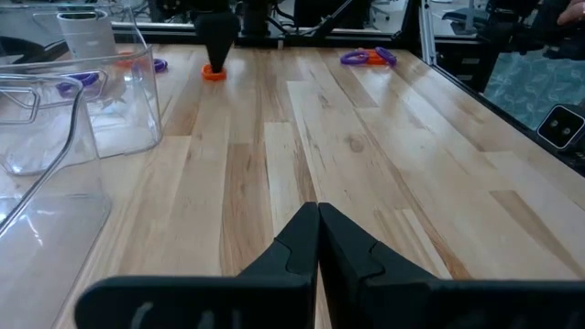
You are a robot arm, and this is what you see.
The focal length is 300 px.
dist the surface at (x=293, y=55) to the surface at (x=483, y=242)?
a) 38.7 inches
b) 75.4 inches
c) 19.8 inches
c)

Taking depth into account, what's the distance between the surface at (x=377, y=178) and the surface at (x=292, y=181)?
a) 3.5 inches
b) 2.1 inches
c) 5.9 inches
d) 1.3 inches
a)

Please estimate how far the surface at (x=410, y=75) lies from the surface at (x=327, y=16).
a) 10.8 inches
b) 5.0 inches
a)

